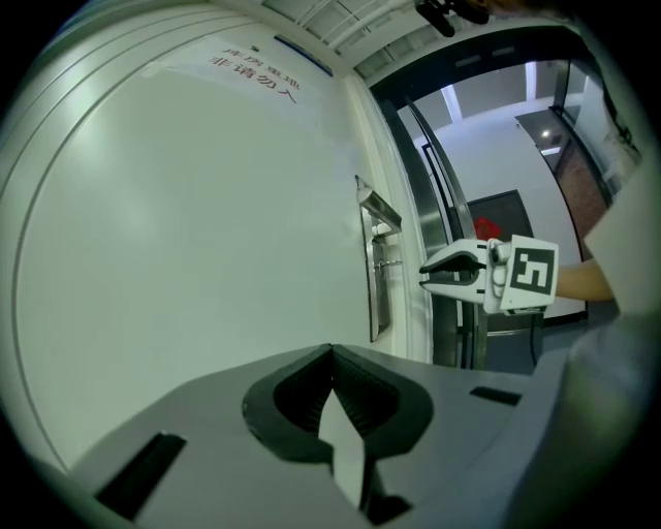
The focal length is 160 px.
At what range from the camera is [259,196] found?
5.96 inches

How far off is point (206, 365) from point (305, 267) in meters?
0.137

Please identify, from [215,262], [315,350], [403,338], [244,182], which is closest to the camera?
[315,350]

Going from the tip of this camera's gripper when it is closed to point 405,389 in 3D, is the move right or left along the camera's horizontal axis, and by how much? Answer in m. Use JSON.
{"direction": "right", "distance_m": 0.024}

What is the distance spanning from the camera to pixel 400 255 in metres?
0.317

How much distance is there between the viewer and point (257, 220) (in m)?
0.147

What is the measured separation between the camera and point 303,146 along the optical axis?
20.8cm

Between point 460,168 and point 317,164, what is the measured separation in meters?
3.565

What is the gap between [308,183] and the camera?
0.205 m

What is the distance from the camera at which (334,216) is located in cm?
23.1

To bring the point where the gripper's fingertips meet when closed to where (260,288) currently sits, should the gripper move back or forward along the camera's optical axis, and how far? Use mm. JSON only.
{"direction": "forward", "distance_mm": 30}

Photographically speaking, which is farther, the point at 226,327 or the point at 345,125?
the point at 345,125

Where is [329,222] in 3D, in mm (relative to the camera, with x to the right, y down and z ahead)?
(1, -65, 222)

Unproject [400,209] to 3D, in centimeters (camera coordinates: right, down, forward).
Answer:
(17.4, -14.2, 35.0)

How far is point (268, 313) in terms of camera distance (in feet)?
0.461

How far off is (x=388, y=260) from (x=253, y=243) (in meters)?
0.261

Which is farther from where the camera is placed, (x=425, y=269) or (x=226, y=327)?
(x=425, y=269)

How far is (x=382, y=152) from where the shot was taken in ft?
1.244

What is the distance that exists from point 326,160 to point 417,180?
0.519 metres

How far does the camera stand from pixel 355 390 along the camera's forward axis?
0.074 meters

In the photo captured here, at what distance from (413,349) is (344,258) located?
0.863 ft

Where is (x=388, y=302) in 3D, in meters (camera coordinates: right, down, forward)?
(0.115, 0.068, 0.287)

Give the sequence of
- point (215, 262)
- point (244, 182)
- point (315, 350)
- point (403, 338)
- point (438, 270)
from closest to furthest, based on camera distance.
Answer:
point (315, 350)
point (215, 262)
point (244, 182)
point (438, 270)
point (403, 338)

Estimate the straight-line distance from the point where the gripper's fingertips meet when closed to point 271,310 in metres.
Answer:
0.073

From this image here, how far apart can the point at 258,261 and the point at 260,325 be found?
6.1 cm

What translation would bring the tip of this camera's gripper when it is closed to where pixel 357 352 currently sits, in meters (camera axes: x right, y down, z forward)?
(0.010, 0.001, -0.020)
